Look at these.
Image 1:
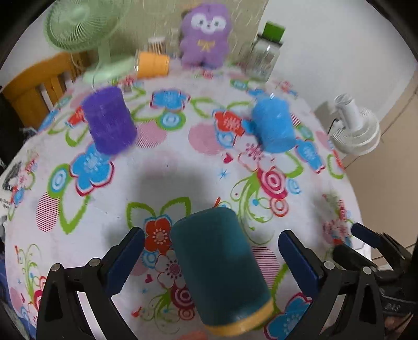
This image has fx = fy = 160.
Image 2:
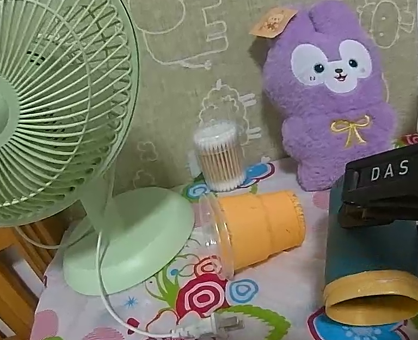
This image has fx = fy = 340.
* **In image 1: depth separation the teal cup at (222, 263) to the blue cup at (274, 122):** 104 millimetres.
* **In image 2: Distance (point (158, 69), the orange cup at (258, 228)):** 243 millimetres.
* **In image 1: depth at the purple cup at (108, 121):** 144 millimetres.
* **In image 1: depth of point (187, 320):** 119 millimetres.
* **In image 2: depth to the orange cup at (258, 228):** 261 millimetres.
